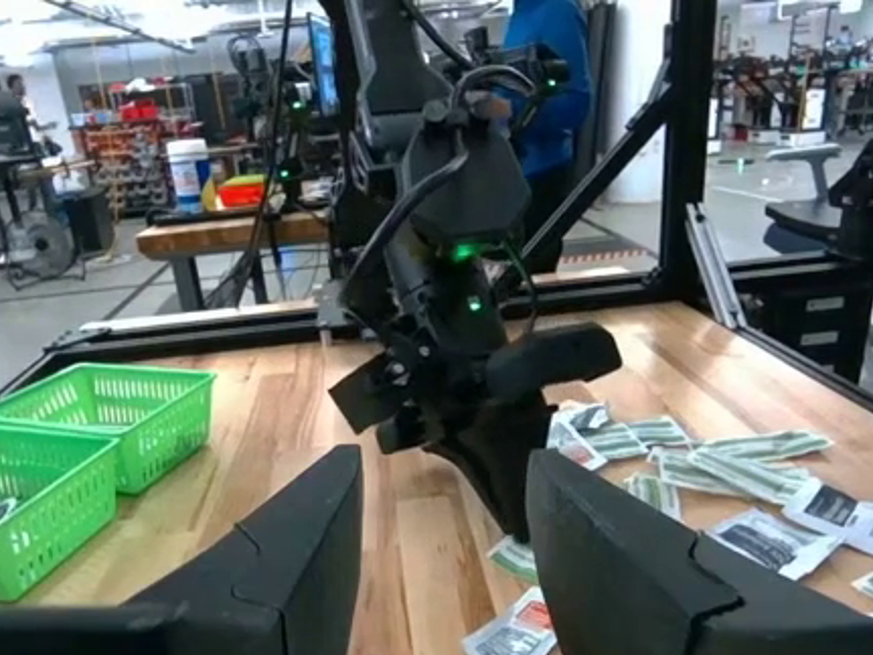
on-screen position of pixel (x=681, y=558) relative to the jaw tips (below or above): Below.
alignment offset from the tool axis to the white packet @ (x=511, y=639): Right 0.045 metres; down 0.174 metres.
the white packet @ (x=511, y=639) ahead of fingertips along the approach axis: 0.157 metres.
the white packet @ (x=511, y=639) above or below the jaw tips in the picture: Below.
